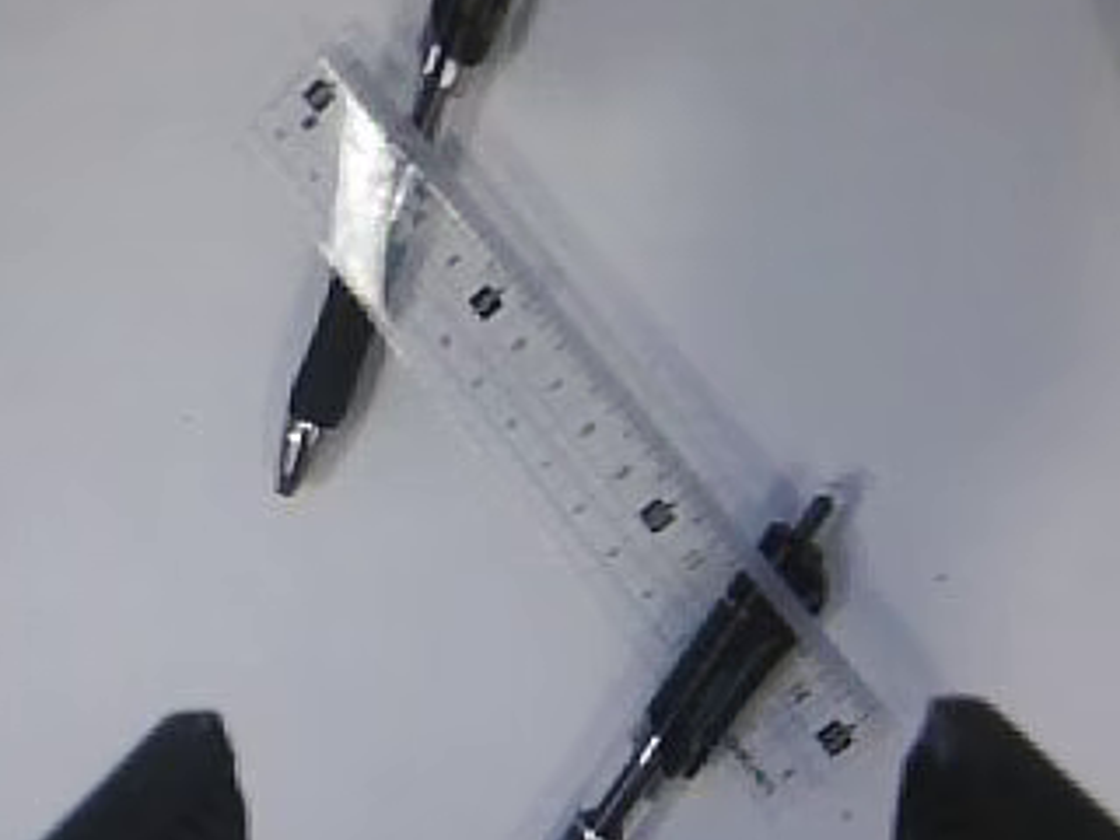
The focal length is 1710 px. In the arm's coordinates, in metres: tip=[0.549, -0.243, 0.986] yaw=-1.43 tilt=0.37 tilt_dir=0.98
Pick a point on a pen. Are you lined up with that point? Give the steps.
Pen: at (621, 831)
Where the gripper would land: (843, 349)
Gap right in the picture ≈ -0.037 m
Gap up in the picture ≈ -0.089 m
Picture right, in the arm's axes = (cos(yaw), sin(yaw)) = (cos(-1.43), sin(-1.43)) = (0.140, -0.990)
Picture up, in the arm's axes = (-sin(yaw), cos(yaw)) = (0.990, 0.140)
Move = gap right × picture right + gap up × picture up = -0.037 × (0.140, -0.990) + (-0.089) × (0.990, 0.140) = (-0.093, 0.024) m
New position = tip + move = (0.549, -0.243) + (-0.093, 0.024) = (0.456, -0.219) m
Distance to move = √((-0.093)² + 0.024²) = 0.096 m
Lined up (within 0.02 m)? 0.096 ≥ 0.02, so no
